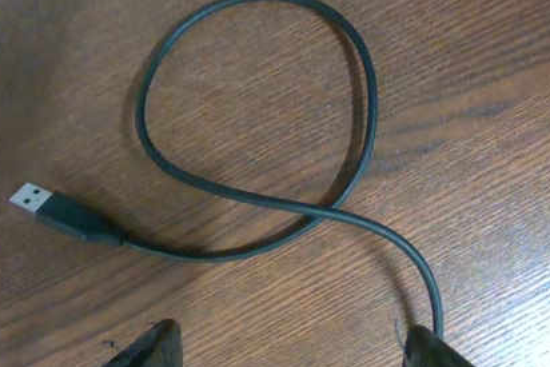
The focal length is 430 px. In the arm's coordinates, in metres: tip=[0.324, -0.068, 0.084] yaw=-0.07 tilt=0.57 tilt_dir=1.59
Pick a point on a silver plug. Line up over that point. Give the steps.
Silver plug: at (40, 200)
Where the gripper would land: (309, 295)
Offset right in the picture ≈ -0.122 m
Offset up in the picture ≈ 0.041 m
Picture right, in the arm's axes = (cos(yaw), sin(yaw)) = (cos(-0.07), sin(-0.07)) = (0.998, -0.070)
Picture up, in the arm's axes = (-sin(yaw), cos(yaw)) = (0.070, 0.998)
Move = offset right × picture right + offset up × picture up = -0.122 × (0.998, -0.070) + 0.041 × (0.070, 0.998) = (-0.119, 0.049) m
Target = tip + move = (0.324, -0.068) + (-0.119, 0.049) = (0.205, -0.019) m
Length of the move = √((-0.119)² + 0.049²) = 0.129 m
Lined up to begin with (within 0.02 m)? 0.129 ≥ 0.02, so no
